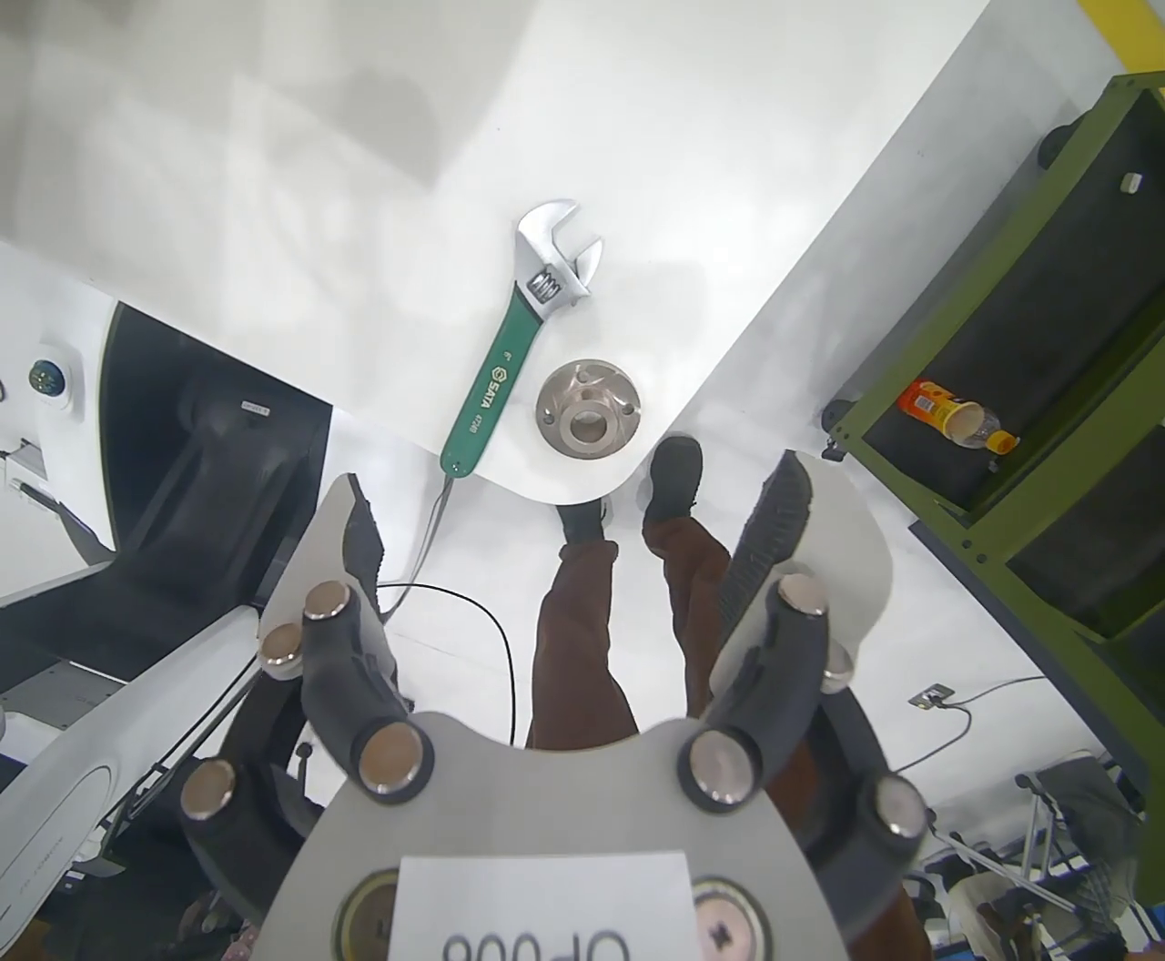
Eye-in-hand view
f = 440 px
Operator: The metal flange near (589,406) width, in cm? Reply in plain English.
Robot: The breadth of the metal flange near (589,406) is about 5 centimetres.
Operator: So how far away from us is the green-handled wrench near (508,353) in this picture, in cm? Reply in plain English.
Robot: The green-handled wrench near (508,353) lies at roughly 22 centimetres from the camera.
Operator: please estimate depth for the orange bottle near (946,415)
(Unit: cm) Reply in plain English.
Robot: Relative to the camera, the orange bottle near (946,415) sits at a depth of 65 centimetres.
